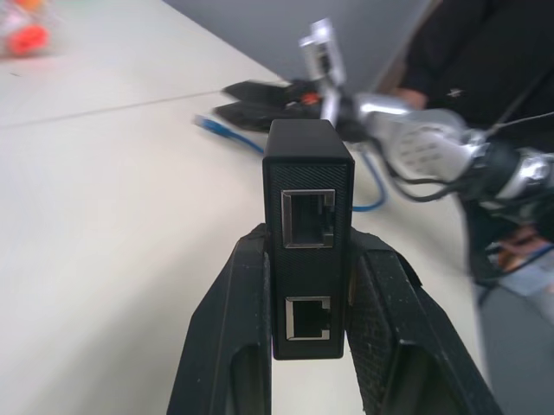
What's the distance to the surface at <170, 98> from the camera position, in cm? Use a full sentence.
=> From where the picture was taken, the surface at <170, 98> is about 38.3 cm away.
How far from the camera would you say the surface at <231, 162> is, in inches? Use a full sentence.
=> Looking through the camera, the surface at <231, 162> is about 13.6 in away.
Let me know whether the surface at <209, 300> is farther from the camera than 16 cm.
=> Nope.
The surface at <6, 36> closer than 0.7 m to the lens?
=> Yep.
